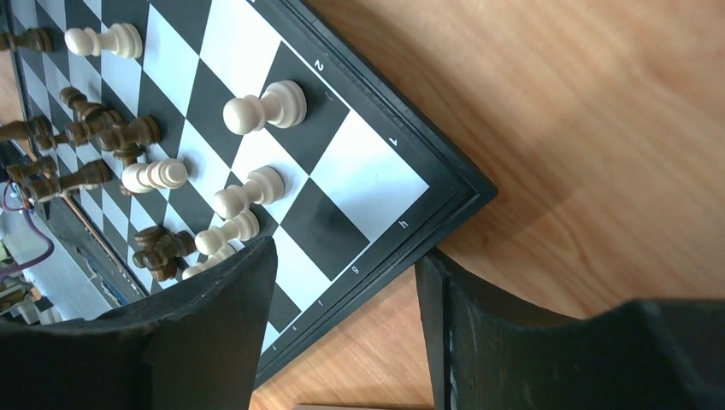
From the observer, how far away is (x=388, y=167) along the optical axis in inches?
4.92

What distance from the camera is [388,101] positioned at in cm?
11.5

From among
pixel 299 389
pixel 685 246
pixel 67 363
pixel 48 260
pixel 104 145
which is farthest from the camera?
pixel 48 260

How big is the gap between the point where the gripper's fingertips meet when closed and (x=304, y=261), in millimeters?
29

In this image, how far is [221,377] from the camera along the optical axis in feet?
0.297

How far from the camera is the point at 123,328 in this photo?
2.35 inches

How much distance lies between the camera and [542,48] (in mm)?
102

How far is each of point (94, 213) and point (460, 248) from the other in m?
0.327

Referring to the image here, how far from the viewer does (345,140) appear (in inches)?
5.11

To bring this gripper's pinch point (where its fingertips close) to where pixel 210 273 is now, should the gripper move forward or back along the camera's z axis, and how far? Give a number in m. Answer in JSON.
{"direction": "back", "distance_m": 0.042}

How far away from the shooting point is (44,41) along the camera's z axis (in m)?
0.234

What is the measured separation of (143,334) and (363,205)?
0.089 metres

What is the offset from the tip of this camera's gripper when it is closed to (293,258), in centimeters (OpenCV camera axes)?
(-2.5, 0.8, 2.4)

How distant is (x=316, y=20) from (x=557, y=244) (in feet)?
0.354

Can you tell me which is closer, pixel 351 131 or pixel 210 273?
pixel 210 273

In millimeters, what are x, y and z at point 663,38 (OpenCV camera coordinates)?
(73, -40, 87)

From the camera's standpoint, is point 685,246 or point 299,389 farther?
point 299,389

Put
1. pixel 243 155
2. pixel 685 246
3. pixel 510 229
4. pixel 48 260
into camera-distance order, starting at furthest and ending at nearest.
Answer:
pixel 48 260, pixel 243 155, pixel 510 229, pixel 685 246

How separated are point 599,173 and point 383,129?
0.216 ft

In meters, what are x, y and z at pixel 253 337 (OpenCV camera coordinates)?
(-0.034, 0.043, 0.117)

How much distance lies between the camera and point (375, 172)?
12.9 centimetres

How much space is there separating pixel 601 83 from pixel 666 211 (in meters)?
0.040

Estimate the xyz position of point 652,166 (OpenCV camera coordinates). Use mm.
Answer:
(80, -10, 98)

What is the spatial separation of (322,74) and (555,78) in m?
0.071

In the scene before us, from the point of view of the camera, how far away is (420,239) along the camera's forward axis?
0.130 metres

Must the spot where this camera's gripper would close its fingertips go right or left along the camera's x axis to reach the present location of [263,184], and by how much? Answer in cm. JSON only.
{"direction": "left", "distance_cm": 3.3}

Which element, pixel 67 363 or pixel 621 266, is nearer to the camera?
pixel 67 363
